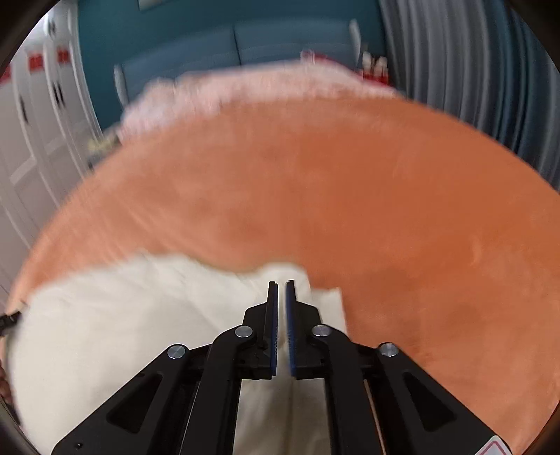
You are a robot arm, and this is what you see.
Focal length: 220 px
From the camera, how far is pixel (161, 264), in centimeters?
21.6 centimeters
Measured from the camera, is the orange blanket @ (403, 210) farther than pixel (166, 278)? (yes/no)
Yes
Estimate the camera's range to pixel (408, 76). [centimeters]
117.1 centimeters
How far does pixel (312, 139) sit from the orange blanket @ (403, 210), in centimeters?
28.1 centimeters
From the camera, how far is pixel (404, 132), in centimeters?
44.5 centimeters
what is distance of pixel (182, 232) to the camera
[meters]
0.261 meters
